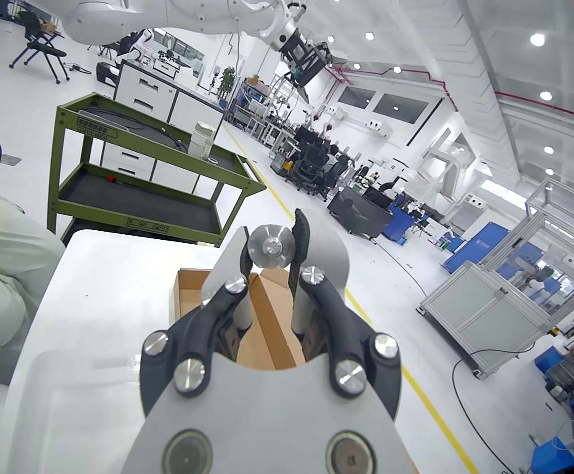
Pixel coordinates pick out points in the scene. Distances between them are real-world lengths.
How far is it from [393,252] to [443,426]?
3494 mm

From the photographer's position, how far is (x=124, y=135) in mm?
658

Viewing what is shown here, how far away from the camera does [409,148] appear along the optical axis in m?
6.014

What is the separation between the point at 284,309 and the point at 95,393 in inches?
15.47

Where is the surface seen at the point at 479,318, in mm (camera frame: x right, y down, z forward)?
(2061, 936, 2098)

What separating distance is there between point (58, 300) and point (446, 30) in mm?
5337

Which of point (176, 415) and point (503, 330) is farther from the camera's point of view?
point (503, 330)

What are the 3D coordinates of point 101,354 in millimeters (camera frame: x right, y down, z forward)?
(-308, 215, 345)

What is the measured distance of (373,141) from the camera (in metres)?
6.702

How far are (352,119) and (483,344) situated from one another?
23.492ft

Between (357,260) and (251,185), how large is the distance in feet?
8.055

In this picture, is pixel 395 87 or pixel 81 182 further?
pixel 395 87

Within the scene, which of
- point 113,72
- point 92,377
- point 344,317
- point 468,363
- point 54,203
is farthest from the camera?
point 113,72

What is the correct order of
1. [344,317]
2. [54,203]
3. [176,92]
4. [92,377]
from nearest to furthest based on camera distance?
[344,317]
[92,377]
[54,203]
[176,92]

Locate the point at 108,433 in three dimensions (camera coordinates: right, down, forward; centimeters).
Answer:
(-24.6, 29.3, 27.3)

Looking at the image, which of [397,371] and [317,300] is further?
[317,300]

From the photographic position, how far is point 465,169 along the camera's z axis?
647.3 cm

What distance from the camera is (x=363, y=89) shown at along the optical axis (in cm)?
692.1

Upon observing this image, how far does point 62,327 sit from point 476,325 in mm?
3101

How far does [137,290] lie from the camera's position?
46.9 cm

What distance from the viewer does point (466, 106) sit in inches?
176.56

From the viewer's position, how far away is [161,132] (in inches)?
37.65

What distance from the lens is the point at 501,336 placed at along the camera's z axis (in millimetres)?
1922
